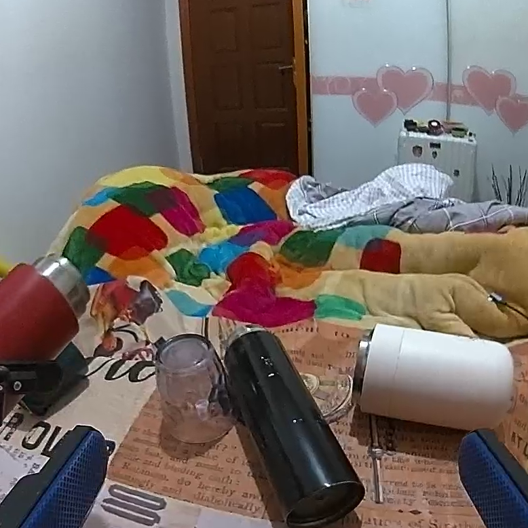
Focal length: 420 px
Query: Which direction, left or right from the camera's perspective, does the black flask travel if someone pushes it directly toward the white cup? Return JSON.
Result: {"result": "right"}
Query: For an observer opposite the camera and looking at it, does the white cup appear to the right of the black flask? Return JSON.
Result: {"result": "no"}
